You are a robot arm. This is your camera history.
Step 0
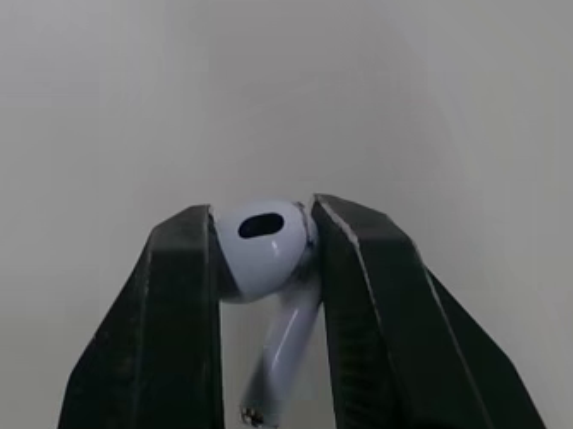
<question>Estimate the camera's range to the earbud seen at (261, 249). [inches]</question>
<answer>3.5 inches</answer>
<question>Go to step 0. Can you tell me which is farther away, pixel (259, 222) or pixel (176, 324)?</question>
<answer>Pixel (259, 222)</answer>
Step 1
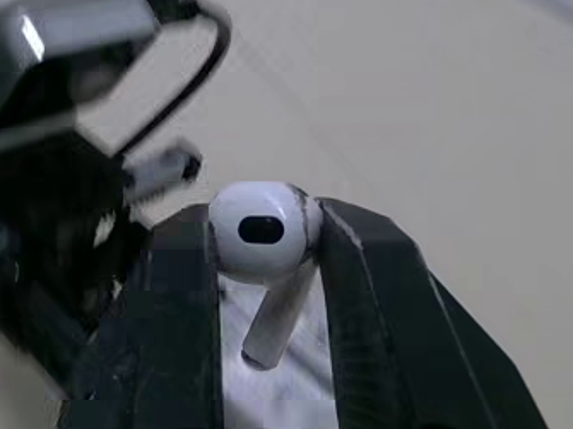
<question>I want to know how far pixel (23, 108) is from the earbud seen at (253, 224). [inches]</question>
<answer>3.9 inches</answer>
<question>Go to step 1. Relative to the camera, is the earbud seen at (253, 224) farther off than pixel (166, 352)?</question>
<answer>Yes</answer>
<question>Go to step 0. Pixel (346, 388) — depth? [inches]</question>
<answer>3.2 inches</answer>
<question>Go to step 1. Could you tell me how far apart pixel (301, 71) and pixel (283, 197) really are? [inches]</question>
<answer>17.3 inches</answer>
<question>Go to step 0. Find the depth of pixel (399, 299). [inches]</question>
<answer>2.9 inches</answer>
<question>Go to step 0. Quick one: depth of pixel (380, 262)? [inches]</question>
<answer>3.1 inches</answer>
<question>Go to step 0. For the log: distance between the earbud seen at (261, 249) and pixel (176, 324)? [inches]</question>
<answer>0.9 inches</answer>
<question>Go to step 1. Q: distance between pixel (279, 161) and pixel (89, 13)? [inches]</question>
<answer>11.2 inches</answer>
